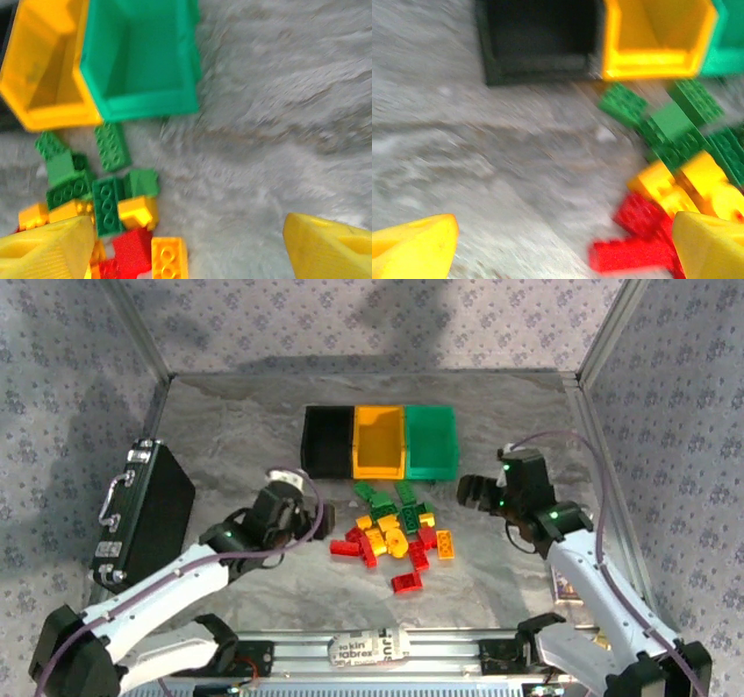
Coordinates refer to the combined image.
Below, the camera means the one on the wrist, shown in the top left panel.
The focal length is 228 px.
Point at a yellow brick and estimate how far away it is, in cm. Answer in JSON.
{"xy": [169, 258], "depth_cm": 22.6}
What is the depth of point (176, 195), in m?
0.26
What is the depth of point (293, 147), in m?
0.24
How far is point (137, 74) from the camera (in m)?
0.32
